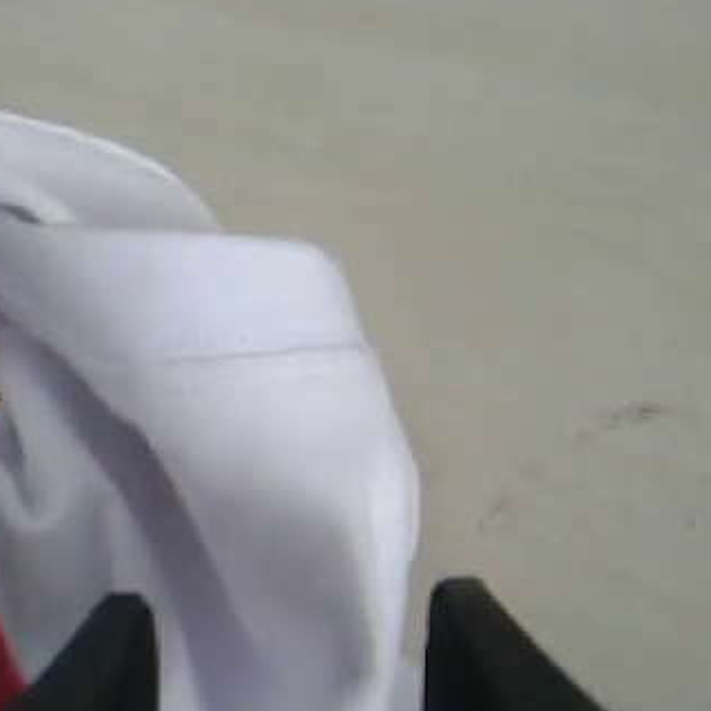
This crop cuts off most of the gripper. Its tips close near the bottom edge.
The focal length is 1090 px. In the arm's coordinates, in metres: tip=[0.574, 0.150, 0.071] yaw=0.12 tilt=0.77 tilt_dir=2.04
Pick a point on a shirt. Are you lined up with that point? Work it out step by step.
Shirt: at (178, 395)
Going straight down, the gripper lands at: (342, 694)
Gap right in the picture ≈ -0.017 m
Gap up in the picture ≈ 0.035 m
Picture right, in the arm's axes = (cos(yaw), sin(yaw)) = (cos(0.12), sin(0.12)) = (0.993, 0.120)
Picture up, in the arm's axes = (-sin(yaw), cos(yaw)) = (-0.120, 0.993)
Move = gap right × picture right + gap up × picture up = -0.017 × (0.993, 0.120) + 0.035 × (-0.120, 0.993) = (-0.021, 0.033) m
Goal = tip + move = (0.574, 0.150) + (-0.021, 0.033) = (0.553, 0.183) m
Length of the move = √((-0.021)² + 0.033²) = 0.039 m
Lined up (within 0.02 m)? 0.039 ≥ 0.02, so no
